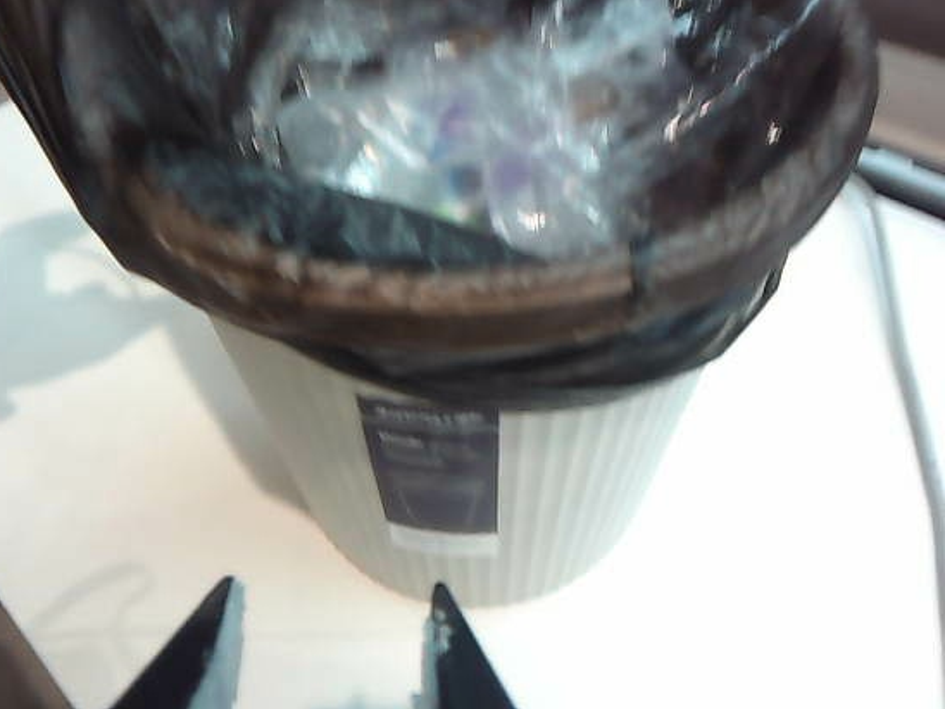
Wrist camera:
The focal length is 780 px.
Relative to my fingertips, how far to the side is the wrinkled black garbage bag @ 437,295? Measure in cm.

right 1.5 cm

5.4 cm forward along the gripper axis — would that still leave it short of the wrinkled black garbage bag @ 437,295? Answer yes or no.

yes

